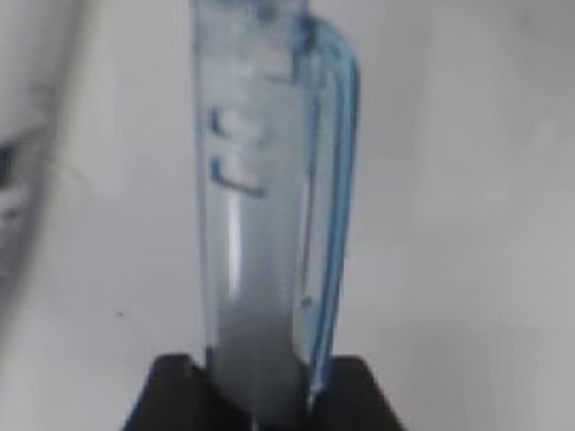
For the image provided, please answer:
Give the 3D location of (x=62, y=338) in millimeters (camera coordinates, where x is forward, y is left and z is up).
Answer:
(149, 32, -18)

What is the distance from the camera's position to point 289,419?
0.369ft

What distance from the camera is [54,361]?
0.151 meters

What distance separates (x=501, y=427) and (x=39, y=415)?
6.8 cm

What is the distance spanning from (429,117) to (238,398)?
44 millimetres

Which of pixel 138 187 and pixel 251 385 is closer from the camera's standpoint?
pixel 251 385

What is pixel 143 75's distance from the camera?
12.9 cm

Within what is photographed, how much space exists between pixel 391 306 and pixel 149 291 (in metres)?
0.034

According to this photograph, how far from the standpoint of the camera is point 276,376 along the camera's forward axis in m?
0.110

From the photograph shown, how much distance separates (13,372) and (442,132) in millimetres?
71

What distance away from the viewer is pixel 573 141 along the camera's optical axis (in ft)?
0.432

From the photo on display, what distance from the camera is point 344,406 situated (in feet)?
0.341

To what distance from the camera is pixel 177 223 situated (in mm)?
139

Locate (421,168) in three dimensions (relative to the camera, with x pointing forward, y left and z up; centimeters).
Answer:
(13.4, -1.7, 0.6)

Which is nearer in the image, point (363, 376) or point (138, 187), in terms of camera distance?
point (363, 376)

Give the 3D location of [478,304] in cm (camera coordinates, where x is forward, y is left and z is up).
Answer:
(14.4, -2.6, -1.2)

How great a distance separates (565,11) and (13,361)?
90mm

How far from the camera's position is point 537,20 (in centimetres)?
12.4

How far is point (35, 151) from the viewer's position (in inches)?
5.13

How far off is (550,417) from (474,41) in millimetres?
59
